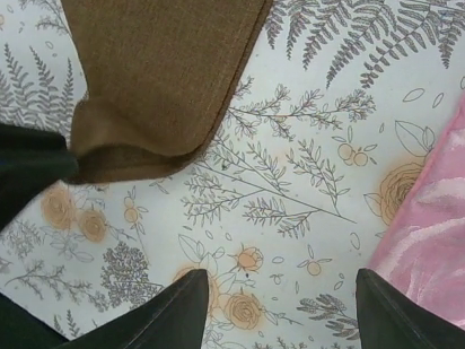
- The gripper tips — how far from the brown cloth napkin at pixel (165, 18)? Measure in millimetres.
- 229 mm
